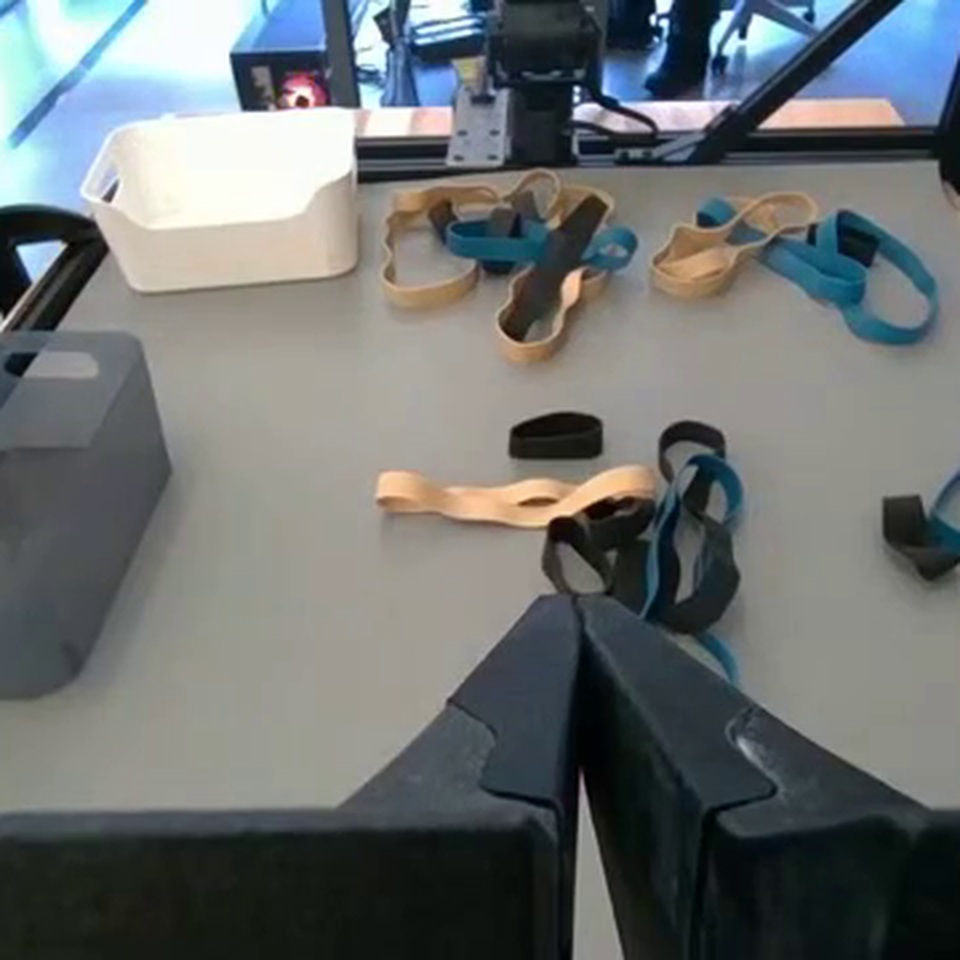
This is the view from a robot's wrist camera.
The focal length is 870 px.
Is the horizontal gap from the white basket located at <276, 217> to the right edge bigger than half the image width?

Yes

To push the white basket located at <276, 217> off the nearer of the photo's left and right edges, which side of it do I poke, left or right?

Right

